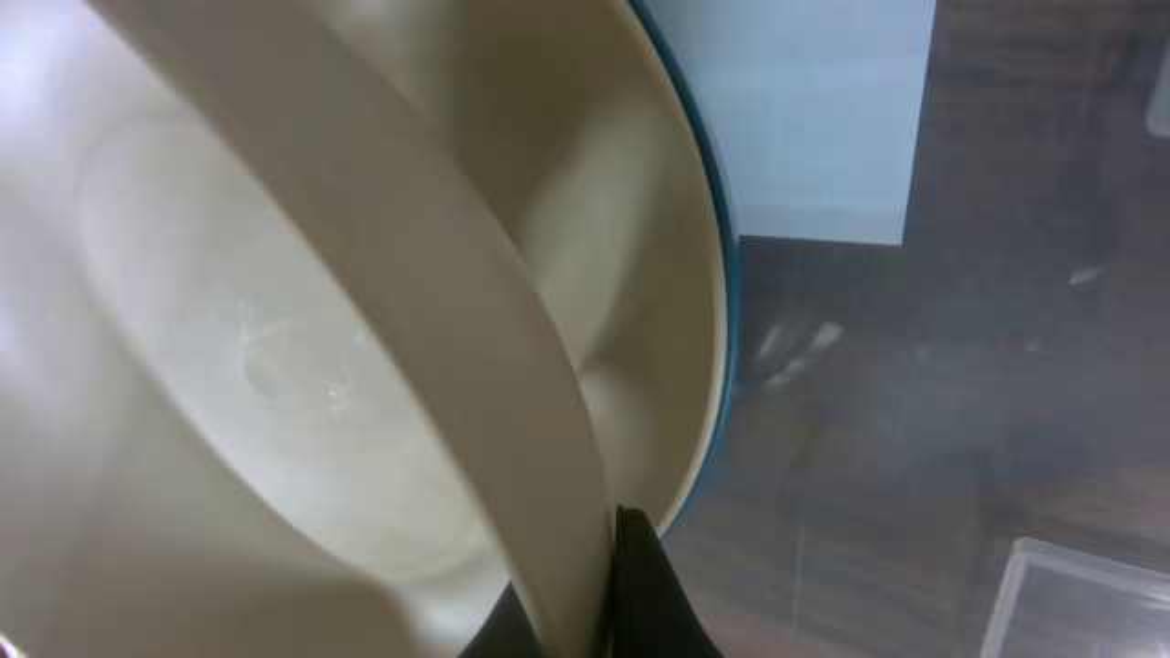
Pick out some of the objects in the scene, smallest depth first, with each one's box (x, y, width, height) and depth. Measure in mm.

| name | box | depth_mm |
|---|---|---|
| white paper sheet | [647, 0, 287, 245] | 149 |
| clear plastic container | [980, 539, 190, 119] | 157 |

